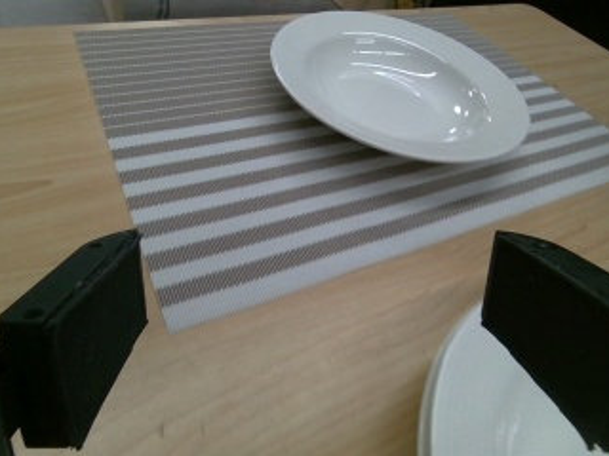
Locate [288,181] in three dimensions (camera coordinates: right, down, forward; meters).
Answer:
(-0.011, -0.032, 0.281)

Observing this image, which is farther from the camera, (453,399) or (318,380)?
(318,380)

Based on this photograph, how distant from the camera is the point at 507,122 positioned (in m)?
0.328

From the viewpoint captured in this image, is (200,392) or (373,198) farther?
(373,198)

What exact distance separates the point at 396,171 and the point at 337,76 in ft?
0.360

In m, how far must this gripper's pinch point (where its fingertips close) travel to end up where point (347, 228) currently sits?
0.154

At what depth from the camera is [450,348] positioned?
6.63 inches

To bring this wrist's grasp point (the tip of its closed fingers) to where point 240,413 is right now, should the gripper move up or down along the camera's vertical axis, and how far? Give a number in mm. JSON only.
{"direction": "down", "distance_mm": 75}

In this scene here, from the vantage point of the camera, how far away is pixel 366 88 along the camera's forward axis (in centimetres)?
36.4

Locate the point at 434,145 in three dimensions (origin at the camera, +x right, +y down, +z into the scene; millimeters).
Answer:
(90, -58, 294)

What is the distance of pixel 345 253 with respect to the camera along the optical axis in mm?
253

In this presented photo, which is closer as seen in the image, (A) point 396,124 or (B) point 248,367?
(B) point 248,367

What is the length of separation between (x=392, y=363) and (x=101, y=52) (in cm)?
32.7

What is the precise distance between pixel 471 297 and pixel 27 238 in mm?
254

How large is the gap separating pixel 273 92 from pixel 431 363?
0.243 meters

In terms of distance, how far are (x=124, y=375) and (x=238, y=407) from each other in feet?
0.175

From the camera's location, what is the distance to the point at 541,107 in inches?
16.79

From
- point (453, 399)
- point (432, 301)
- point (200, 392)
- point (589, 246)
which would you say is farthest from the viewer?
point (589, 246)

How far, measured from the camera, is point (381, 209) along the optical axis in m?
0.283

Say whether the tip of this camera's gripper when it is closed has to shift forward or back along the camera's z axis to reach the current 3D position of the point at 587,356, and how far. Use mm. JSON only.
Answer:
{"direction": "back", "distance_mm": 44}

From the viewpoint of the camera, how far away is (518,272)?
0.084m

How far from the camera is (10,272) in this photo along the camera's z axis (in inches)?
7.79

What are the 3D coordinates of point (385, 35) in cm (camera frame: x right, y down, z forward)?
(7.5, -18.1, 39.0)

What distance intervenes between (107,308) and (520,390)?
17.0 cm

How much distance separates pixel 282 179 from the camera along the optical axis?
28.1cm

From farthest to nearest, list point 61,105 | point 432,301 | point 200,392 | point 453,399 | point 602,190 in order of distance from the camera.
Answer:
point 602,190, point 61,105, point 432,301, point 200,392, point 453,399

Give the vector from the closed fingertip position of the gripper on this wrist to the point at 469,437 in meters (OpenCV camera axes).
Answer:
(0.056, 0.067, 0.035)
